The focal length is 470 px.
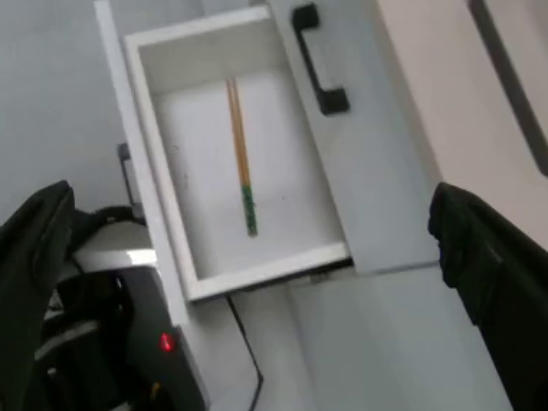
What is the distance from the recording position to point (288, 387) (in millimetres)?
984

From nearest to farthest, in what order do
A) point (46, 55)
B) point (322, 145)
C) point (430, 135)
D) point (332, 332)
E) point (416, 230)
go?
point (430, 135), point (416, 230), point (322, 145), point (332, 332), point (46, 55)

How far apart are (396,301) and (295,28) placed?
24.9cm

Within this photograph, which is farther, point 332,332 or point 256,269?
point 332,332

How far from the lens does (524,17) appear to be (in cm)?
28.0

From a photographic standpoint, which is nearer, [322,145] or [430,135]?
[430,135]

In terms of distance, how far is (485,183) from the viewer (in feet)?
0.868

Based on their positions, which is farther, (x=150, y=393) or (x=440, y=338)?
(x=150, y=393)

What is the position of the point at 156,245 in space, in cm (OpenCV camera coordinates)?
(-12.3, 4.1, 47.7)

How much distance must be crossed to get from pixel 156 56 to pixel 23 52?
0.686 metres

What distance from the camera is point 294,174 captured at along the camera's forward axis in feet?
2.210

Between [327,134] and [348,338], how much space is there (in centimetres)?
26.2

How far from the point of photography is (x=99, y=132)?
3.399ft

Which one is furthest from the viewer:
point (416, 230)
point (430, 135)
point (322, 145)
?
point (322, 145)

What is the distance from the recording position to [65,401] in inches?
28.38

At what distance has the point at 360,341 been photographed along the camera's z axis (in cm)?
53.9

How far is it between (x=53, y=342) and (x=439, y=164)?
71.2cm

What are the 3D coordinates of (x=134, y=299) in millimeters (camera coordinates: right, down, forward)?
(-233, 158, 762)

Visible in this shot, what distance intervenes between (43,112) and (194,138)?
0.571 meters

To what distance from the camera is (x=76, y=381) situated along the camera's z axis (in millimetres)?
739

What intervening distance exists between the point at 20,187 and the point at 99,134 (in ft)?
0.703

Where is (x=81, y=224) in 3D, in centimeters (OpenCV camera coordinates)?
(-33.1, 3.3, 77.4)

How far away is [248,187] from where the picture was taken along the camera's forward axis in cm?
66.3
